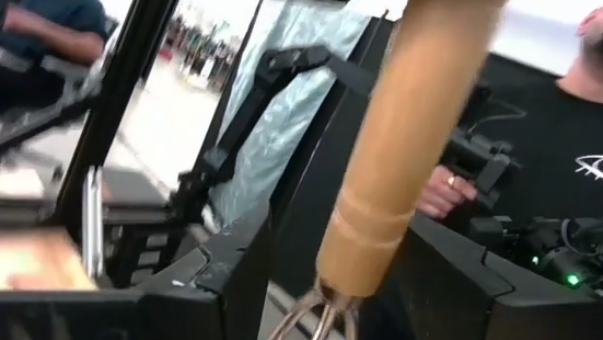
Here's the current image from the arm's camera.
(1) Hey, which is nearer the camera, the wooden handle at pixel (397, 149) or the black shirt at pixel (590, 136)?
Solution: wooden handle
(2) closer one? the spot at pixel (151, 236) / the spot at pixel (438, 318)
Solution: spot at pixel (438, 318)
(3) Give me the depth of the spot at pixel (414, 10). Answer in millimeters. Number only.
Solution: 64
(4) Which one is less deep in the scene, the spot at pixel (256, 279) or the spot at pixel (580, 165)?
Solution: spot at pixel (256, 279)
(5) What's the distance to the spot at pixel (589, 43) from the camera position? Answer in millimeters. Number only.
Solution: 712
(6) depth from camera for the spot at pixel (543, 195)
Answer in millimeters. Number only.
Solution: 670
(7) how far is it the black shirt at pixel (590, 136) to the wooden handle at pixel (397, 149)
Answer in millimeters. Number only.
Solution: 786
